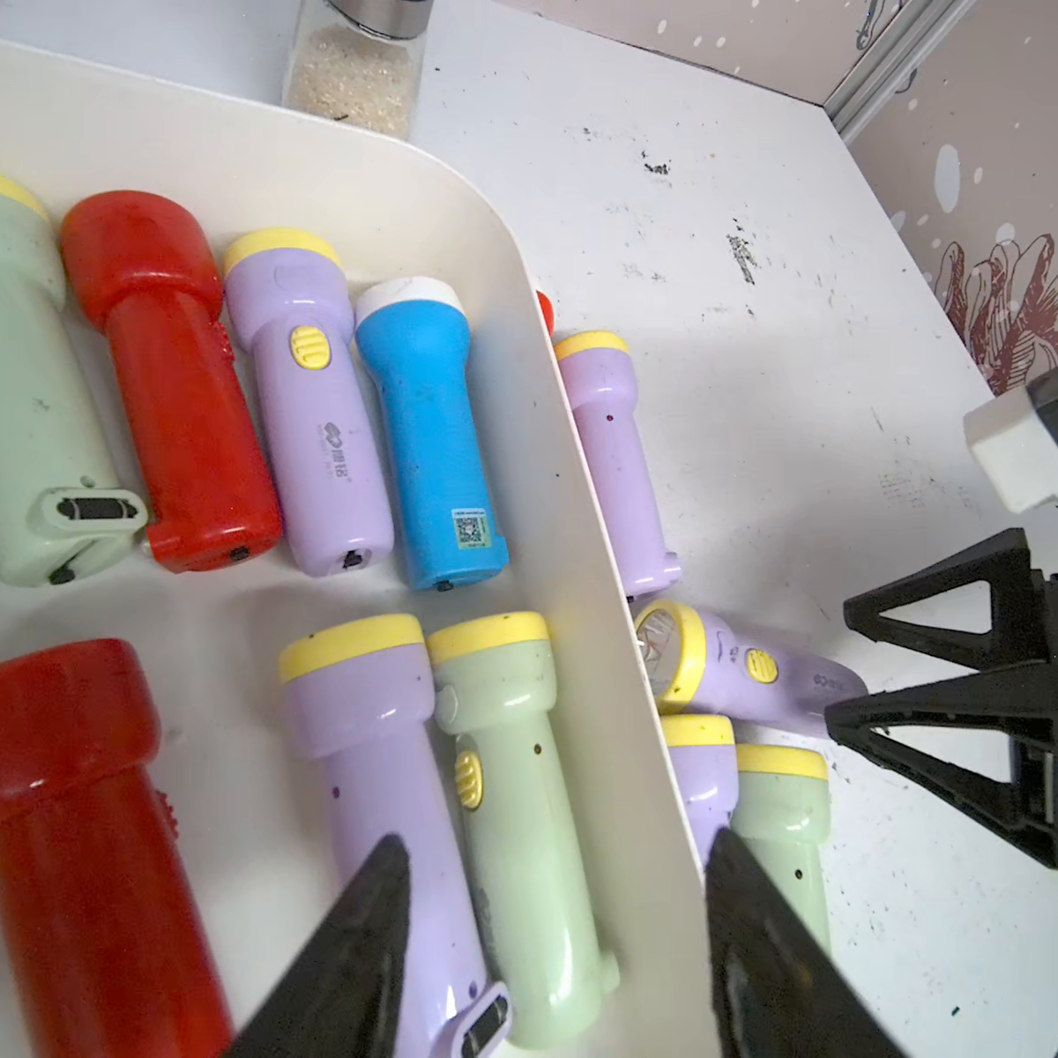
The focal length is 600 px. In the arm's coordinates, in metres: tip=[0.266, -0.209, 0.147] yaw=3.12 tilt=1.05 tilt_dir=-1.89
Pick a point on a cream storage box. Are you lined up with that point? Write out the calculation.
Cream storage box: pixel (591, 513)
Going straight down, the gripper lands at: (375, 861)
Offset right in the image ≈ 0.042 m
Offset up in the image ≈ 0.097 m
Image right, in the arm's axes = (cos(yaw), sin(yaw)) = (cos(3.12), sin(3.12)) = (-1.000, 0.022)
Image up, in the arm's axes = (-sin(yaw), cos(yaw)) = (-0.022, -1.000)
Move = offset right × image right + offset up × image up = 0.042 × (-1.000, 0.022) + 0.097 × (-0.022, -1.000) = (-0.044, -0.096) m
Target = tip + move = (0.266, -0.209) + (-0.044, -0.096) = (0.222, -0.305) m
Length of the move = √((-0.044)² + (-0.096)²) = 0.106 m
Lined up (within 0.02 m)? 0.106 ≥ 0.02, so no
